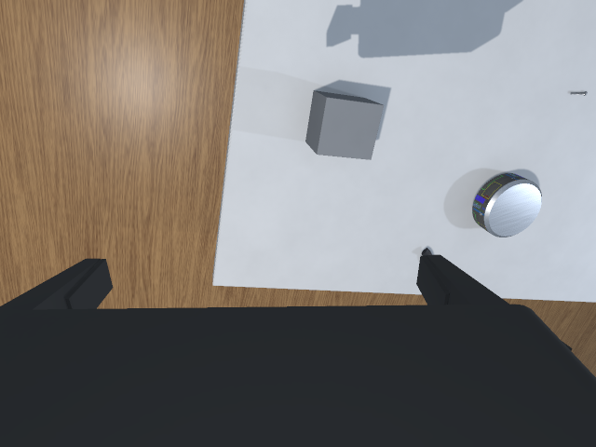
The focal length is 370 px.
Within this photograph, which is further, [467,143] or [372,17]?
[467,143]

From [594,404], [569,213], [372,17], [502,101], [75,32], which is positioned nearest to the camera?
[594,404]

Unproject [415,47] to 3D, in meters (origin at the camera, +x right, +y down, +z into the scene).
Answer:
(0.131, -0.195, 0.415)

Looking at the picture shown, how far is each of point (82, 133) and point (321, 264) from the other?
888mm

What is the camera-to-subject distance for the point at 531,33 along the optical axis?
43.3 cm

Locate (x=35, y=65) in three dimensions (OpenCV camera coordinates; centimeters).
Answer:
(-67.4, -40.6, 95.9)

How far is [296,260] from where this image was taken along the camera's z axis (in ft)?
1.660

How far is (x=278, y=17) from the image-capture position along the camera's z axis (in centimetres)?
37.6

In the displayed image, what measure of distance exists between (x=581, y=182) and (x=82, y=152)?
1168 millimetres

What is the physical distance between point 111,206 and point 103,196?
0.038 meters

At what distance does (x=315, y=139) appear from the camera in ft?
1.298

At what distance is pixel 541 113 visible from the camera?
18.95 inches

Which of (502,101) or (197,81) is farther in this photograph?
(197,81)

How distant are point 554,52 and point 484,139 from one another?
12.3cm

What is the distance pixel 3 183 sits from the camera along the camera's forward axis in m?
1.066

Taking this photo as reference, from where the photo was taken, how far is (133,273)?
49.87 inches

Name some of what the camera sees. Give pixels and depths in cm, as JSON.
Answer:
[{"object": "block", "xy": [343, 125], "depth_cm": 37.9}, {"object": "can", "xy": [507, 205], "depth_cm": 49.1}]

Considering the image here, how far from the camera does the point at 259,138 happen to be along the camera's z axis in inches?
16.71
